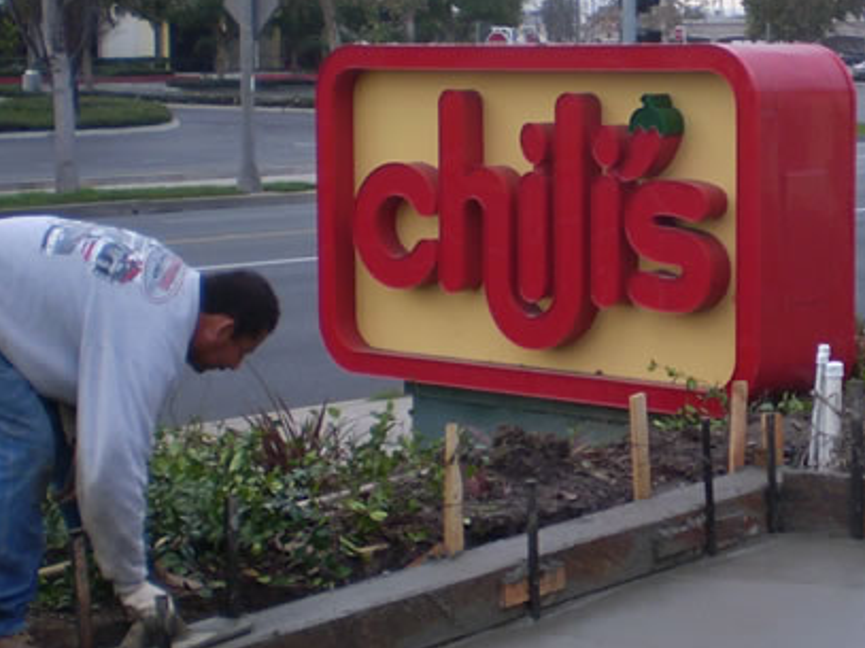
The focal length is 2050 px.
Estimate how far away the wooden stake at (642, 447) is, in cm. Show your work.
Opposite edges: (637, 392), (642, 500)
True size: about 39.3 cm
Size in pixels = sqrt((642 - 637)^2 + (500 - 392)^2) = 108 px
Depth = focal length * true size / size in pixels = 2050 * 39.3 / 108 = 746.0 cm
